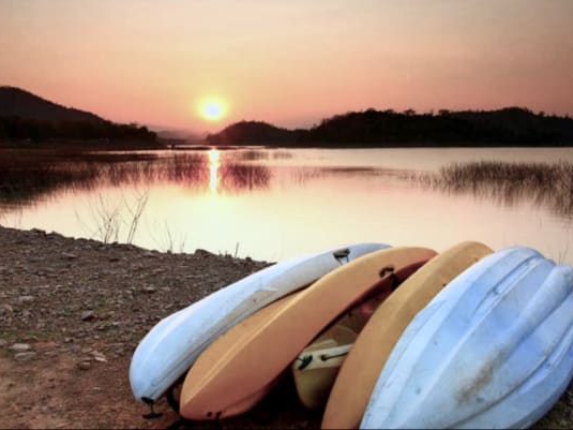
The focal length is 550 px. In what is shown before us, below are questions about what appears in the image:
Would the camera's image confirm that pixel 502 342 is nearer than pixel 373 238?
Yes

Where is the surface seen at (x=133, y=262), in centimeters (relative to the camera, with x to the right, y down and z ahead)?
(-163, 50, 588)

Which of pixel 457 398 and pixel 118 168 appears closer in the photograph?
pixel 457 398

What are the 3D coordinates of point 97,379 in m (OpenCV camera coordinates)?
(-1.09, 0.95, 3.19)

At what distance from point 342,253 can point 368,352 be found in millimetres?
1312

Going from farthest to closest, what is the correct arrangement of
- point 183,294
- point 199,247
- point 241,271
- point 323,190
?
point 323,190, point 199,247, point 241,271, point 183,294

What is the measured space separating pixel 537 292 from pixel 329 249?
1332mm

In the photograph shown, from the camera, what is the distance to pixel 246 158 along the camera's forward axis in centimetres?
3646

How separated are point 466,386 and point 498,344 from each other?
0.31 m

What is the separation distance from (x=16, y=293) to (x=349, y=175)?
20484mm

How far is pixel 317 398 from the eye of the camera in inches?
99.3

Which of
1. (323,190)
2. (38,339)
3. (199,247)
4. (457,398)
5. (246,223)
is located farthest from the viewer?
(323,190)

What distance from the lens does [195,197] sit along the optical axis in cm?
1578

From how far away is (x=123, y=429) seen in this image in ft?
8.59

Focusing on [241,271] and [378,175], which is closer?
[241,271]

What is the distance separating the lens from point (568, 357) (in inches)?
109

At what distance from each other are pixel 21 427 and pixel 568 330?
281 cm

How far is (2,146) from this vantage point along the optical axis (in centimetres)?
3582

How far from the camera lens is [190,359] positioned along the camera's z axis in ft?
8.83

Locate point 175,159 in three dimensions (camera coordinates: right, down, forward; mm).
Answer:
(-5291, -2646, 26250)

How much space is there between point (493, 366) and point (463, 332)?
0.18 metres

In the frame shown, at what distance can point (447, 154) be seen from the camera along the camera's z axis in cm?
4488

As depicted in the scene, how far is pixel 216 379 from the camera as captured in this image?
93.8 inches
